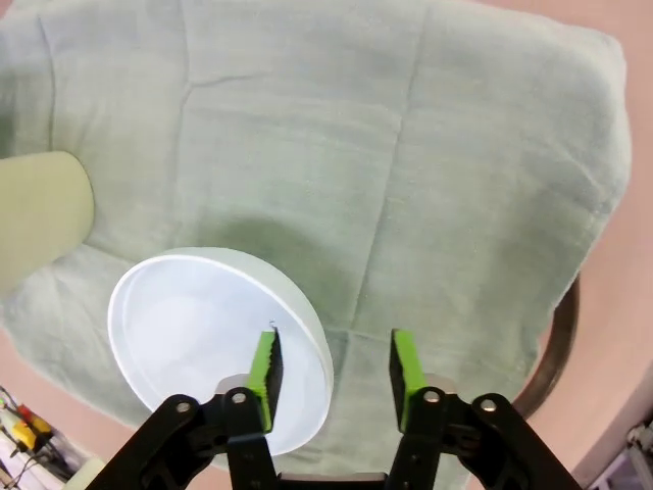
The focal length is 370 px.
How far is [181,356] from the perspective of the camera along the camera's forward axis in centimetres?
17.0

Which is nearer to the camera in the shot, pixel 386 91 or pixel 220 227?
pixel 386 91

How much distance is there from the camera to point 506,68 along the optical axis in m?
0.130

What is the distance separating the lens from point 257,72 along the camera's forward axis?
0.154 meters

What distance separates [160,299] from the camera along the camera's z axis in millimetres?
160

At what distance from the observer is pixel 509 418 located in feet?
0.308

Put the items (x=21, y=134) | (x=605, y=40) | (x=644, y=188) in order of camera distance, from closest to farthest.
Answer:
(x=605, y=40) → (x=644, y=188) → (x=21, y=134)

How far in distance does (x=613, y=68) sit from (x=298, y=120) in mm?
156

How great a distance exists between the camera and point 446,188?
0.160 meters

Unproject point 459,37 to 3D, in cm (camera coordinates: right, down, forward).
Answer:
(5.2, -8.8, 12.8)

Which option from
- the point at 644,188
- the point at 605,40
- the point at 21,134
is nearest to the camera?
the point at 605,40

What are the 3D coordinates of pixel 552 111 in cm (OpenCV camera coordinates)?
(9.6, -6.1, 13.3)

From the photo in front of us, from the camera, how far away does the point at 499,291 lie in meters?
0.170

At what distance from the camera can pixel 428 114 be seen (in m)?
0.150

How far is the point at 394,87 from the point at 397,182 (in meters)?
0.042

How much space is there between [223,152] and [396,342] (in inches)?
4.66

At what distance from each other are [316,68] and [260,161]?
0.051m

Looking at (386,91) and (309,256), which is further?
(309,256)

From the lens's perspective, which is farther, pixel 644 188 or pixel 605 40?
pixel 644 188

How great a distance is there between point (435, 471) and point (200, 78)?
0.184m

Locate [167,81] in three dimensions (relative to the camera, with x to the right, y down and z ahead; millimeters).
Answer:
(-83, -87, 162)

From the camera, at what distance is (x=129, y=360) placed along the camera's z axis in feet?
0.532

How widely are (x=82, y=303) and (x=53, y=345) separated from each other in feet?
0.231
